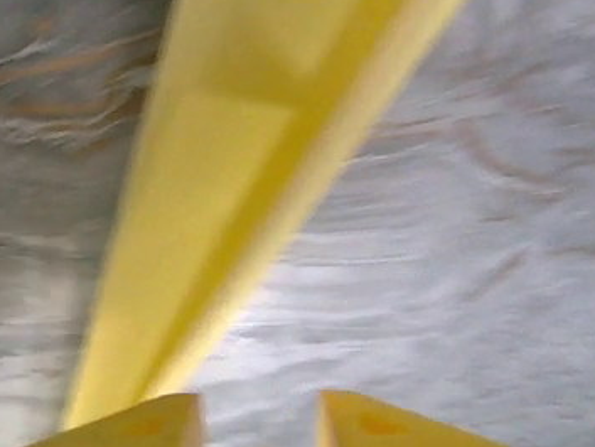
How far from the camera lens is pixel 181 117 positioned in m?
0.105

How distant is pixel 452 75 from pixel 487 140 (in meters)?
0.023

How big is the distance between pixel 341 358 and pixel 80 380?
0.063 metres

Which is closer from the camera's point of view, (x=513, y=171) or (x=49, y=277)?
(x=49, y=277)

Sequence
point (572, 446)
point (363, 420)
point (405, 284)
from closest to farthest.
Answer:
point (363, 420)
point (405, 284)
point (572, 446)

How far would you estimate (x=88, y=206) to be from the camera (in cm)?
10.5

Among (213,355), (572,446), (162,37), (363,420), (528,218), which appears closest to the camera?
(363,420)

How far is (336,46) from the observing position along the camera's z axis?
11.4 cm

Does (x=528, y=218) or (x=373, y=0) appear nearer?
(x=373, y=0)

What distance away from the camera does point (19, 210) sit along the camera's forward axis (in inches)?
3.89

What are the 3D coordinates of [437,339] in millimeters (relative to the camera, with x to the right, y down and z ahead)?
(36, 30, 177)

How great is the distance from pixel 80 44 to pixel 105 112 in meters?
0.011

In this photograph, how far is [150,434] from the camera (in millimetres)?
77

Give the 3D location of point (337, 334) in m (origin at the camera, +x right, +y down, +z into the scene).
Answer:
(0.009, 0.025, 0.153)

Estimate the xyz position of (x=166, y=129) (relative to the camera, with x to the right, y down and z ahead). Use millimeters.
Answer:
(-21, -15, 105)

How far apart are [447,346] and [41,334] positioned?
0.110m

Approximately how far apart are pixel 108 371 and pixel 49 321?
1.5 cm

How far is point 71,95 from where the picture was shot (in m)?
0.097

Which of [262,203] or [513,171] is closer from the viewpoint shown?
[262,203]

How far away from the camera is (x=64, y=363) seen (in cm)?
11.4

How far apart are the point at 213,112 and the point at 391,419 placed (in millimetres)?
55

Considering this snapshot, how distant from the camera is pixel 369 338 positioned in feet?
0.524

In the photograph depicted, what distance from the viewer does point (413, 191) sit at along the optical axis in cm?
15.0
